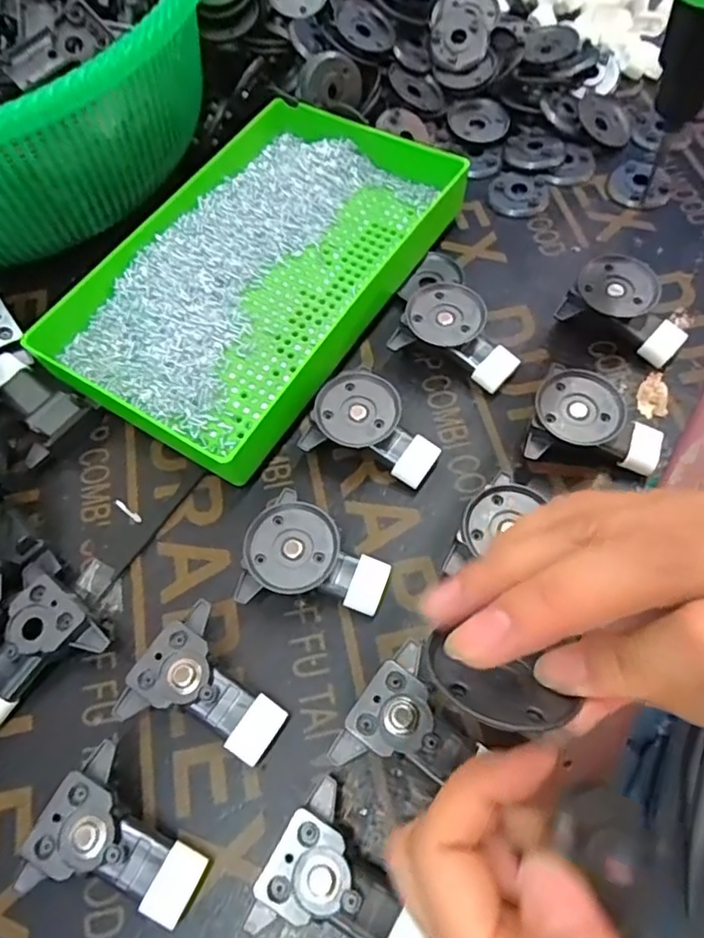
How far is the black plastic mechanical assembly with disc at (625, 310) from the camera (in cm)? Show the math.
Edge pixels: (574, 282), (687, 339)
Actual size ≈ 7.1 cm
Apparent size = √((687 − 574)² + (339 − 282)²) = 127 px
Focal length ≈ 600 px
Distance from the camera = focal length × actual size ÷ apparent size = 600 × 7.1 ÷ 127 = 33.5 cm
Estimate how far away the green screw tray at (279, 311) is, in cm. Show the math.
Edge pixels: (363, 125), (129, 424)
Actual size ≈ 23.0 cm
Apparent size = √((363 − 129)² + (424 − 125)²) = 380 px
Distance from the camera = focal length × actual size ÷ apparent size = 600 × 23.0 ÷ 380 = 36.3 cm
